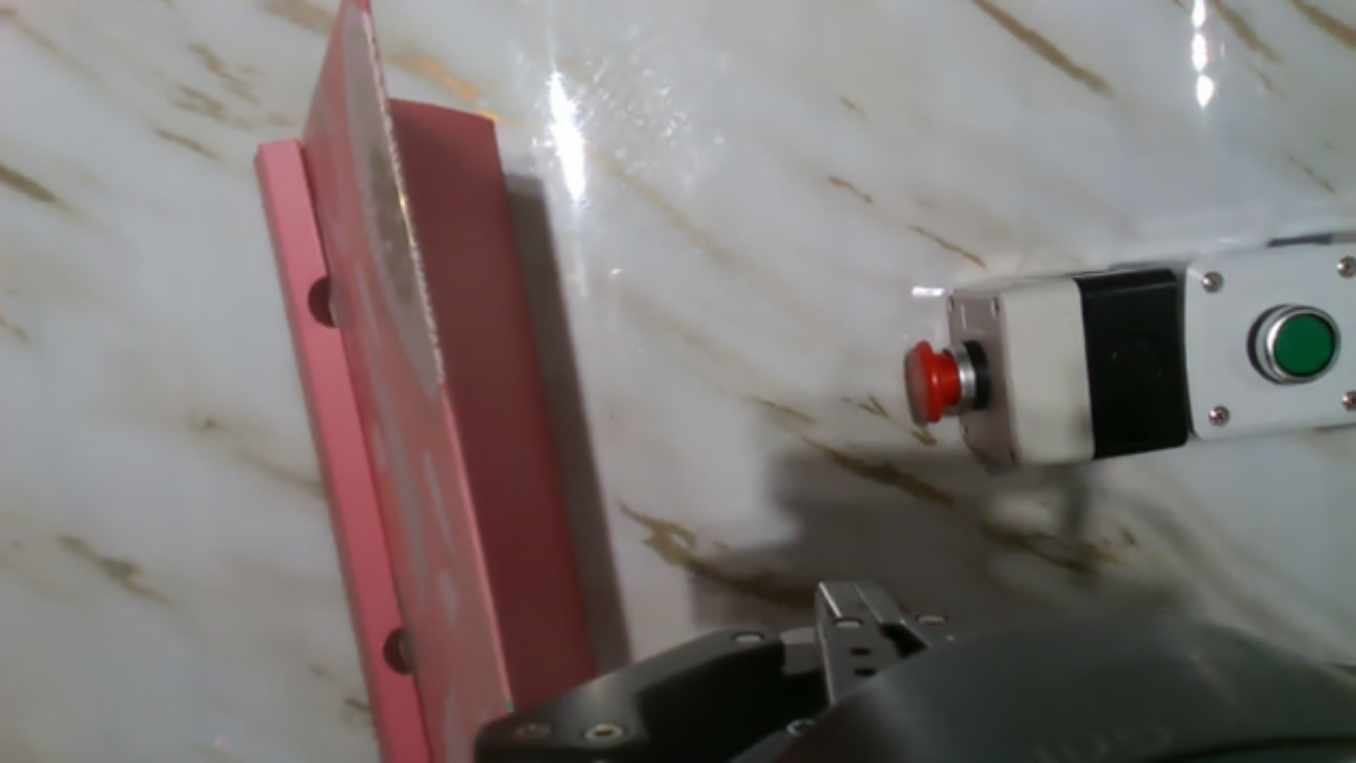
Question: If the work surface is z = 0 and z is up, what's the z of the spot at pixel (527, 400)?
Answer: 1.5 cm

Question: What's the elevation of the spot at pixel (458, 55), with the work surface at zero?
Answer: 0.0 cm

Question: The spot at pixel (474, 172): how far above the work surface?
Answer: 2.7 cm

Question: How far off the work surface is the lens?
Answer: 43.8 cm

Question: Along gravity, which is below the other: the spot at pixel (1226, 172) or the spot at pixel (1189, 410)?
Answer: the spot at pixel (1226, 172)

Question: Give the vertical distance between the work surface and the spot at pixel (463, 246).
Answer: 4.5 cm

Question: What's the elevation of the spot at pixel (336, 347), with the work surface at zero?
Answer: 2.7 cm

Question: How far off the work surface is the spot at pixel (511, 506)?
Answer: 4.4 cm

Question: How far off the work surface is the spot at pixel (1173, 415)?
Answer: 7.1 cm

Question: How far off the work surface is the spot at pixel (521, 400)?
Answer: 2.1 cm

